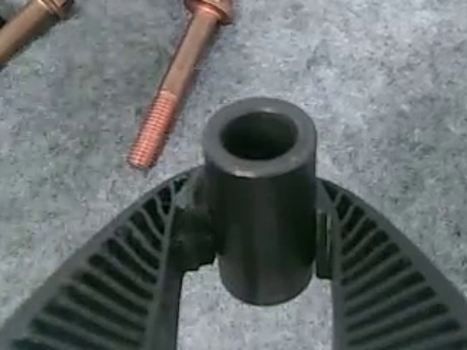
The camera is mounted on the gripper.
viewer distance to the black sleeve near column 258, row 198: 0.109 m
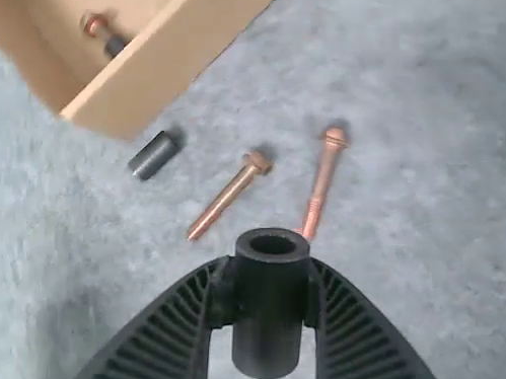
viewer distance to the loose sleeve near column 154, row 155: 0.311 m
